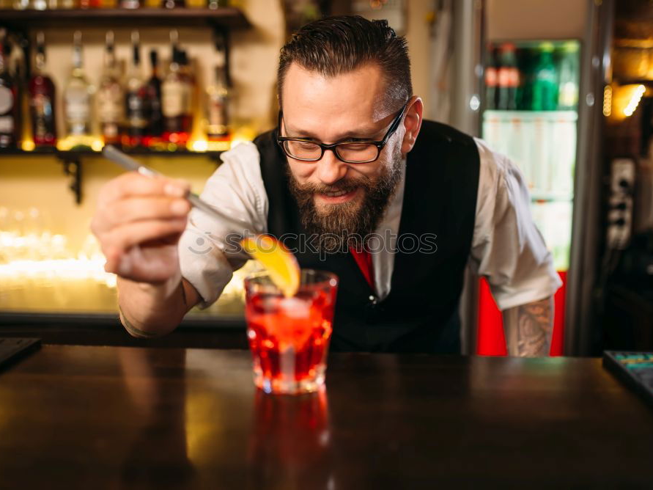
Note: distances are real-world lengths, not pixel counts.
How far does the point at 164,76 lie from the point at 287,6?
0.66m

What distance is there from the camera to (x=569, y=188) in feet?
8.54

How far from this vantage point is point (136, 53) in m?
2.38

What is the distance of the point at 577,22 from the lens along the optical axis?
8.10ft

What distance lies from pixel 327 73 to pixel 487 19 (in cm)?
167

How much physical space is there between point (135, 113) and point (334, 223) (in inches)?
59.2

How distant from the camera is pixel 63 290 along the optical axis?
2311 mm

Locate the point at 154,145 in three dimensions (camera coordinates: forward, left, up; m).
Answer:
(2.38, 0.70, 0.40)

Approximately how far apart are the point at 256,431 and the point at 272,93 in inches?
83.4

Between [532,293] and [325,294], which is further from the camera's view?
[532,293]

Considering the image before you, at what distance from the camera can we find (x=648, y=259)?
2648 mm

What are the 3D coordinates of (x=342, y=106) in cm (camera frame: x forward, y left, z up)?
(105, -3, 24)

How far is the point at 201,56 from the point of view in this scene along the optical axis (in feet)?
8.39

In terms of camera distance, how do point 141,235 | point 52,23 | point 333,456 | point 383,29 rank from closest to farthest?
point 333,456 → point 141,235 → point 383,29 → point 52,23

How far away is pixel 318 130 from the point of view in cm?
106

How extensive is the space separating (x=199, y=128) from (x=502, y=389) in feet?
6.92

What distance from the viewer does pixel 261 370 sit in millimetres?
787

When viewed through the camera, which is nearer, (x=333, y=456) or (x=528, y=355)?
(x=333, y=456)

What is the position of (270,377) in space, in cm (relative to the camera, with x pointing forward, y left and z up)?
(78, 7, -17)

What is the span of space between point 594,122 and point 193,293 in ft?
6.68

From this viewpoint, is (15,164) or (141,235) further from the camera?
(15,164)

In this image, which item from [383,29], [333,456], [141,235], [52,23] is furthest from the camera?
[52,23]

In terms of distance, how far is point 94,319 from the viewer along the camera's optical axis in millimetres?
2024
